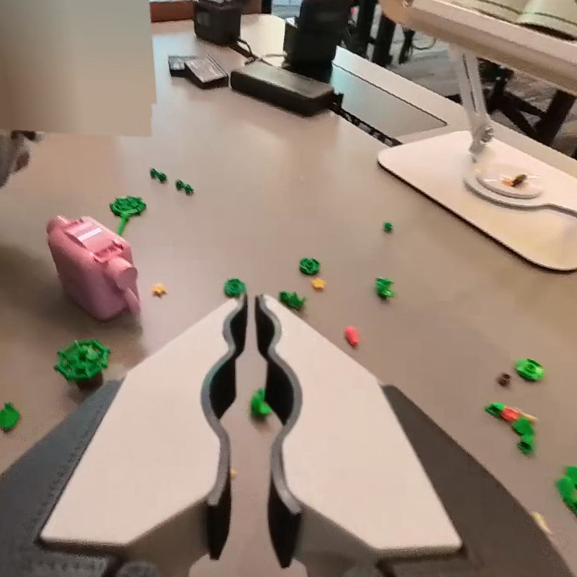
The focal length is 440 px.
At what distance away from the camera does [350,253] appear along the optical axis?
36.8cm

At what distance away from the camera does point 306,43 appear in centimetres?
68.4

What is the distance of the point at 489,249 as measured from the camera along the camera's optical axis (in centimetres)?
39.2

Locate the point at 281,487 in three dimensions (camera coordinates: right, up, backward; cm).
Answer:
(-0.1, -3.3, -7.0)

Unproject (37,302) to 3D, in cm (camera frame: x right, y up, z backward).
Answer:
(-17.2, -1.1, -28.8)

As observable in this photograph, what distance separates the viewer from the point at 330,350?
106 mm

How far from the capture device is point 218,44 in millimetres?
751

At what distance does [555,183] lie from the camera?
1.589 feet

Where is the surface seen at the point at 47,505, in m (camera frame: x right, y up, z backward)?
(-0.038, -0.034, -0.062)

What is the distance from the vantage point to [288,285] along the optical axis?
0.328 m

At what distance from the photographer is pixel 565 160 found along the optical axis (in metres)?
0.538

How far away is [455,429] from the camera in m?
0.251

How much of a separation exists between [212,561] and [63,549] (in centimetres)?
14.9
